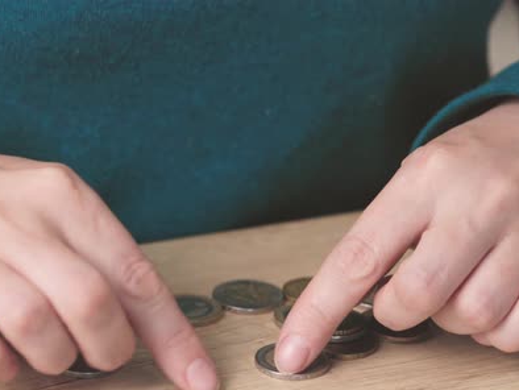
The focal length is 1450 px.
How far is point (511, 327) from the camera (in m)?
0.497
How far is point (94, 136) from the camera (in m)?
0.633
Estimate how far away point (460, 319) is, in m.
0.495
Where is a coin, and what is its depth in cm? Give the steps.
Position in the image: (275, 373)
Edges: (256, 361), (329, 368)
Apparent size = √((329 - 256)² + (368 - 361)²) = 73 px
Actual size ≈ 2.5 cm
Depth = focal length × actual size / apparent size = 1450 × 2.5 / 73 = 49.7 cm
